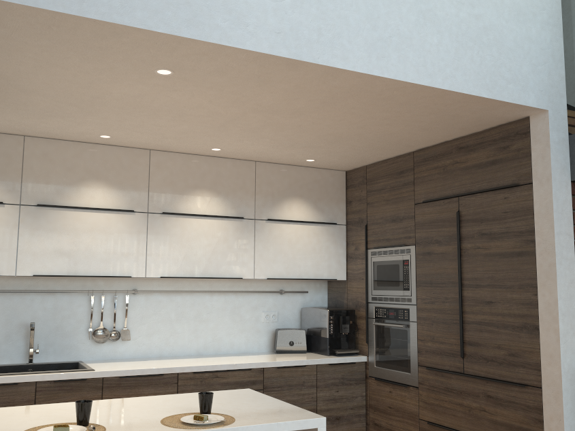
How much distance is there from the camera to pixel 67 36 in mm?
2436

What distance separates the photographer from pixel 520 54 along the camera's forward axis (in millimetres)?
3358

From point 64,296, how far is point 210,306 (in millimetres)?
1127

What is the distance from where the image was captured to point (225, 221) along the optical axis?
468 cm

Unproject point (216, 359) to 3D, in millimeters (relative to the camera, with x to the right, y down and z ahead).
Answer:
(-533, 1079, 4510)

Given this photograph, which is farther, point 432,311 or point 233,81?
point 432,311

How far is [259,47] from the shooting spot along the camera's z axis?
2593mm

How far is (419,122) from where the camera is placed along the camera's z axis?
3.70 metres

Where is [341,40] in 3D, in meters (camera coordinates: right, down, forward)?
(0.25, -0.81, 2.80)

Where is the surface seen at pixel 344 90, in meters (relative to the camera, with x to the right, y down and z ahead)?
(0.29, -0.64, 3.09)

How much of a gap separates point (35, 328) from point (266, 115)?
2.28 m

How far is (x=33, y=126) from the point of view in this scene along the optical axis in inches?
151

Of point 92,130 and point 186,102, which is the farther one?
point 92,130

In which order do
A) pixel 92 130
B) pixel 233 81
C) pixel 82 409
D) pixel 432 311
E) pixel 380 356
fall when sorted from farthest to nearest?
pixel 380 356
pixel 432 311
pixel 92 130
pixel 233 81
pixel 82 409

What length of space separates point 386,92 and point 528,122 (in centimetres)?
100

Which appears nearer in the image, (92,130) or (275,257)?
(92,130)

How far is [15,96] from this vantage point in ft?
10.5

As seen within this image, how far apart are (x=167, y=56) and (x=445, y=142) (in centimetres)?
223

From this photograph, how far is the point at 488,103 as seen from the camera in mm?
3306

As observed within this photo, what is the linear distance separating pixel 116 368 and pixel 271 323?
151 centimetres

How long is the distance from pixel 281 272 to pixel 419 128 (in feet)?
5.54

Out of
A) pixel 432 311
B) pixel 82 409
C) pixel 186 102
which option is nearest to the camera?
pixel 82 409

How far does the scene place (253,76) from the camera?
289 cm
